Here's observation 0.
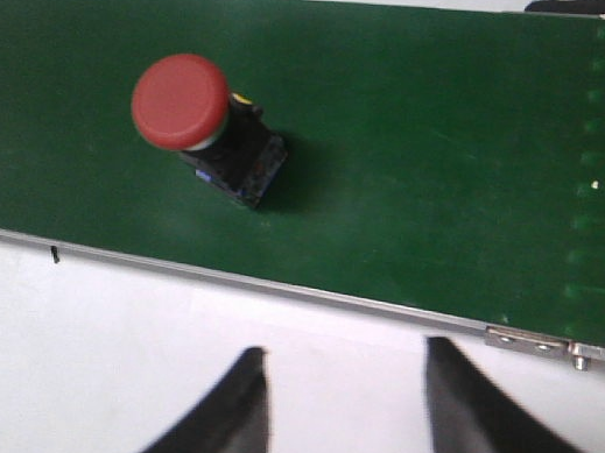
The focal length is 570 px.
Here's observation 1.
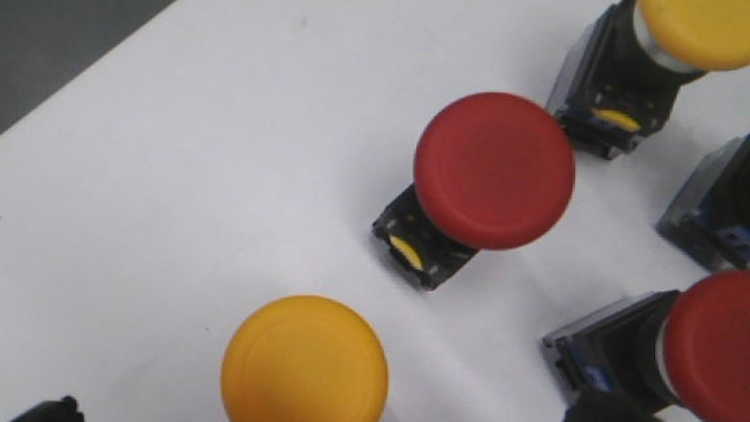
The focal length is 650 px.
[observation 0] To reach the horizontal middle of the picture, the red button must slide right.
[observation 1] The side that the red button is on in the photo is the right.
